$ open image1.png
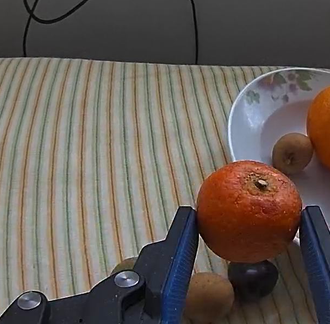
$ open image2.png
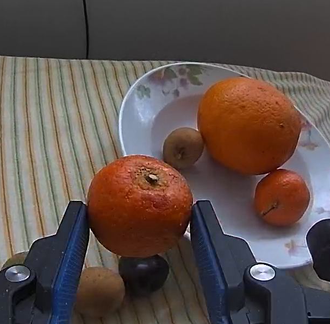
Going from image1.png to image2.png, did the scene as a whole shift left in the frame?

yes

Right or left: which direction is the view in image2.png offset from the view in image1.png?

right

